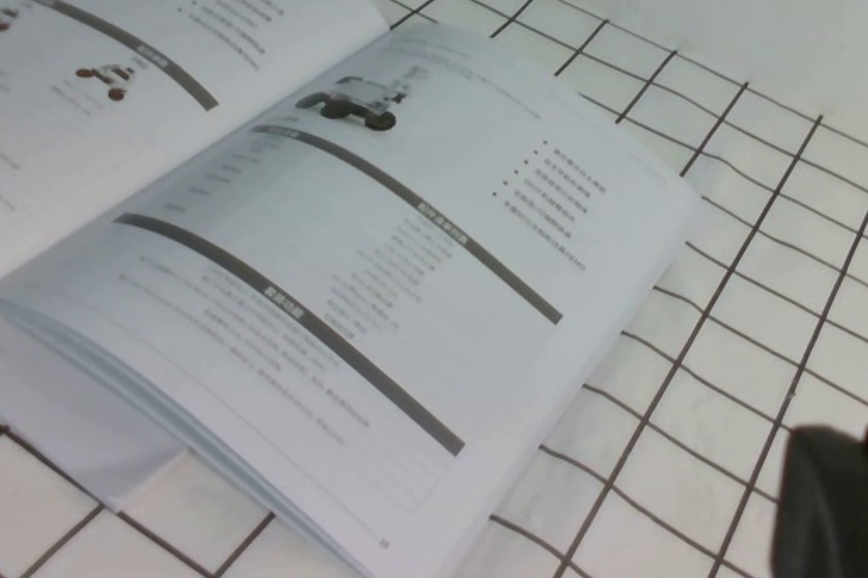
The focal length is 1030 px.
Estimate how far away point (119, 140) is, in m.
0.469
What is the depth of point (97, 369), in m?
0.377
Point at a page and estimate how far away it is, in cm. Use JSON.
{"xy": [376, 288], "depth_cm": 42.2}
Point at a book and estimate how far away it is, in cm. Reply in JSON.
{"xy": [233, 221], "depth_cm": 42.8}
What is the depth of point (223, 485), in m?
0.370
